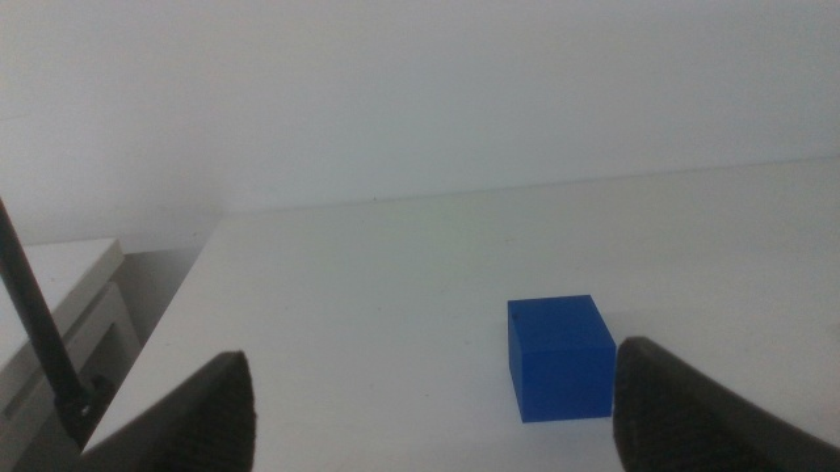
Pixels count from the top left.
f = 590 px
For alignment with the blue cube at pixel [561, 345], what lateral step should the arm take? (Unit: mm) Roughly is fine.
right by 74

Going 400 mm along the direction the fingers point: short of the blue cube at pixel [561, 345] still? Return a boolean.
False

